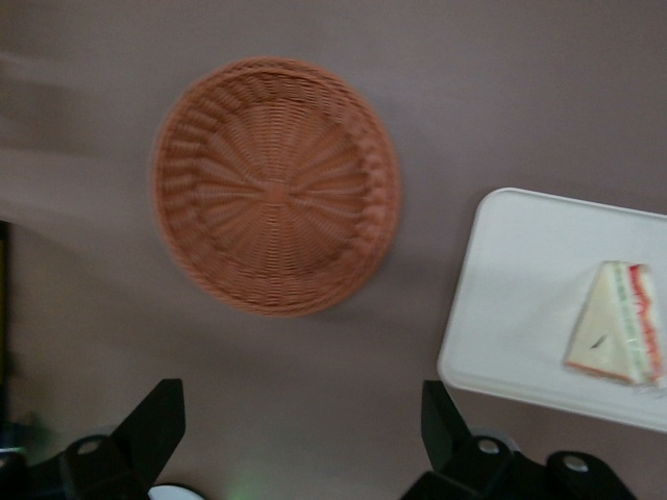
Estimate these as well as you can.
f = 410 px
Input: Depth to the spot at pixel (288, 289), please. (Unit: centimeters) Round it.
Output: 51 cm from the camera.
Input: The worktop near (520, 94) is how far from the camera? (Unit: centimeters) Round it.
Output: Maybe 46 cm.
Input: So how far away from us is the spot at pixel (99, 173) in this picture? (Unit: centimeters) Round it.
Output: The camera is 54 cm from the spot at pixel (99, 173).
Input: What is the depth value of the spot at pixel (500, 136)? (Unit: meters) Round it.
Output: I'd say 0.47 m.
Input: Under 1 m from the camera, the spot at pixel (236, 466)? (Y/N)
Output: Y
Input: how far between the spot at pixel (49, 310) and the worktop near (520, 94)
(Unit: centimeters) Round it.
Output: Best guess: 70 cm.
